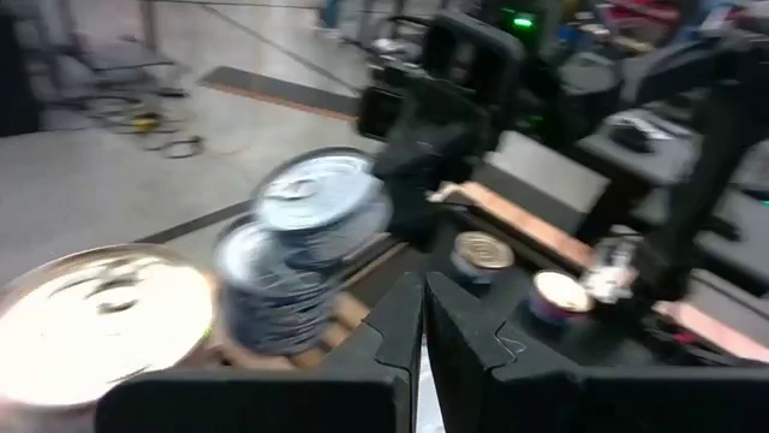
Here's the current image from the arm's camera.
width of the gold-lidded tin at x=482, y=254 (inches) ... 3
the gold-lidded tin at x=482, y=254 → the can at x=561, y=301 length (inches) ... 5
